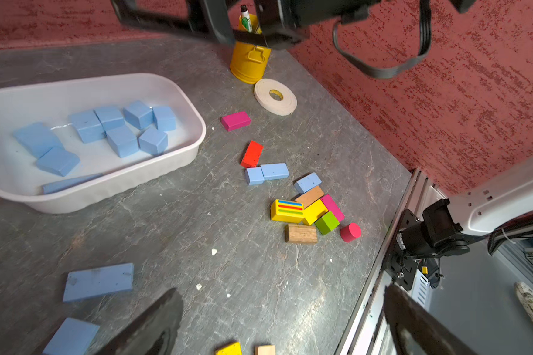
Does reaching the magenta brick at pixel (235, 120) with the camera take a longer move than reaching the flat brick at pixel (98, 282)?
yes
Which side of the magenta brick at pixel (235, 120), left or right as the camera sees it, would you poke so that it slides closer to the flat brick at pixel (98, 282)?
right
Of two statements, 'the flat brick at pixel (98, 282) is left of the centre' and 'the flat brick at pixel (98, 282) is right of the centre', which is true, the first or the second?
the first
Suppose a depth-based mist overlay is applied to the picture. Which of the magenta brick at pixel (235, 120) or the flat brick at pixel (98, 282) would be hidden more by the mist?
the magenta brick
